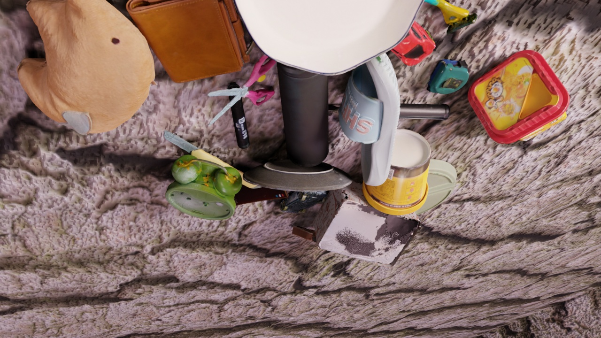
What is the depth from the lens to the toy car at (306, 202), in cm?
86.1
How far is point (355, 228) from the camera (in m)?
0.830
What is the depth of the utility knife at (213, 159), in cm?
71.5
